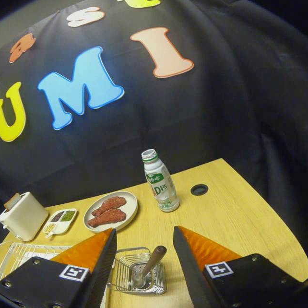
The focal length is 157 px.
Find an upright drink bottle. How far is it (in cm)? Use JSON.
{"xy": [160, 180], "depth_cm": 35.5}
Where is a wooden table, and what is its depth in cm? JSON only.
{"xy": [241, 224], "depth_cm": 26.8}
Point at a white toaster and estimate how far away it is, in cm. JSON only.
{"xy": [23, 217], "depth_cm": 47.0}
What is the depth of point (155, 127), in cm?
55.3
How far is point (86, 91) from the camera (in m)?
0.51
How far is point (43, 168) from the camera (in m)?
0.65
